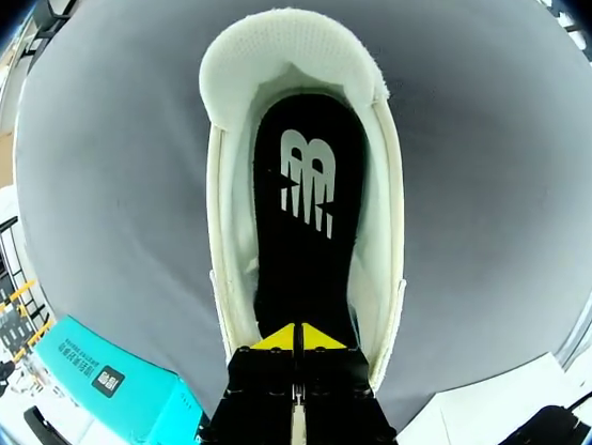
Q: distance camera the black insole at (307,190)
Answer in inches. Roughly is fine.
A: The black insole at (307,190) sits about 5 in away.
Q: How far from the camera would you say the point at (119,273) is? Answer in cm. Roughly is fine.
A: It's 21 cm away.
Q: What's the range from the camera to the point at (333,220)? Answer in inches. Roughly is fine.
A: Close to 5 in.
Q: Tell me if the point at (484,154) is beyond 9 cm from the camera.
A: Yep
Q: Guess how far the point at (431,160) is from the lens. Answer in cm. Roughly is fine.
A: 14 cm.
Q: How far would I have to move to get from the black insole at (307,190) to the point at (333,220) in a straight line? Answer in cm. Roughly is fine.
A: roughly 2 cm
